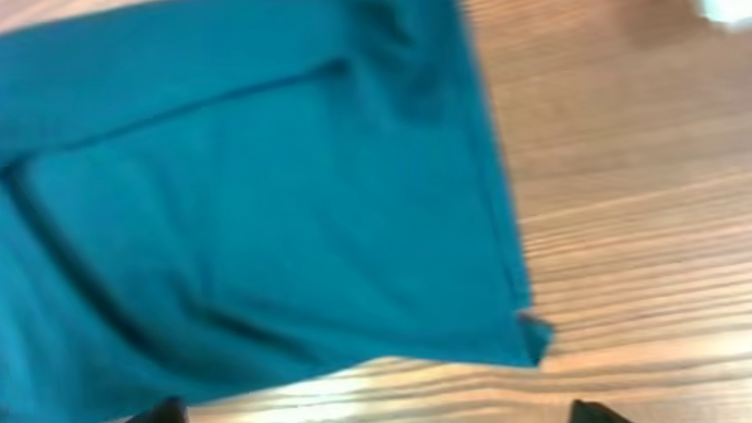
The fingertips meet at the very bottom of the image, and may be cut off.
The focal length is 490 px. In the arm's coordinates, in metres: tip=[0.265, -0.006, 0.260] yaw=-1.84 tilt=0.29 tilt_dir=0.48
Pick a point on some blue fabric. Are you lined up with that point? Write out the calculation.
Blue fabric: pixel (215, 227)
Where the gripper would land: (466, 213)
Gap right in the image ≈ -0.208 m
Gap up in the image ≈ -0.021 m
Image right, in the arm's axes = (cos(yaw), sin(yaw)) = (cos(-1.84), sin(-1.84)) = (-0.266, -0.964)
Image up, in the arm's axes = (-sin(yaw), cos(yaw)) = (0.964, -0.266)
Move = gap right · image right + gap up · image up = -0.208 · (-0.266, -0.964) + (-0.021) · (0.964, -0.266) = (0.035, 0.206) m
New position = tip + move = (0.265, -0.006) + (0.035, 0.206) = (0.300, 0.200) m
Length of the move = √(0.035² + 0.206²) = 0.209 m
Lined up (within 0.02 m)? 0.209 ≥ 0.02, so no
